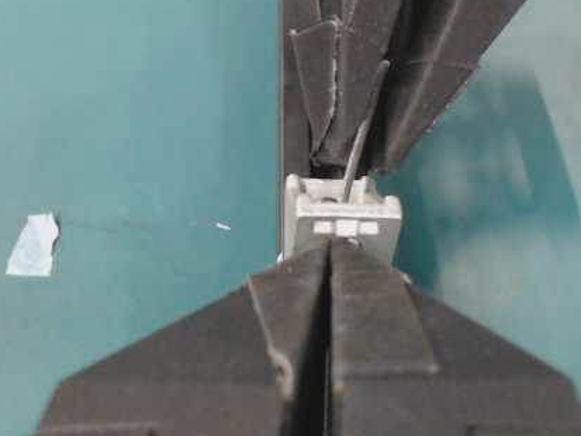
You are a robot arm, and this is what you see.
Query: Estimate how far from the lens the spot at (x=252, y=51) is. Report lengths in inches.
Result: 10.8
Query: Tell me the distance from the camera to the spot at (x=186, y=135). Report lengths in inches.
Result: 10.0
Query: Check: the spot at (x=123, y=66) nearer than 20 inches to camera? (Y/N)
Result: Y
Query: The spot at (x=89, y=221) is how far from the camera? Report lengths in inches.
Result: 9.3
